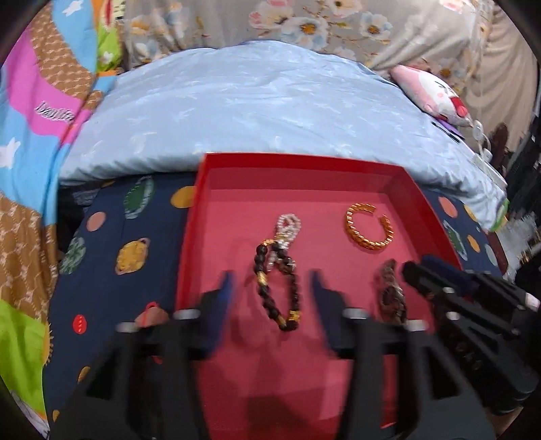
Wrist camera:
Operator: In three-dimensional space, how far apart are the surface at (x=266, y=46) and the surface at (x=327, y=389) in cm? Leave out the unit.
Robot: 101.7
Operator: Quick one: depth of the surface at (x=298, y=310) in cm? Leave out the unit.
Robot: 15.1
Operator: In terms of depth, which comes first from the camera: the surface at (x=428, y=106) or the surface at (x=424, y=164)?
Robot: surface at (x=424, y=164)
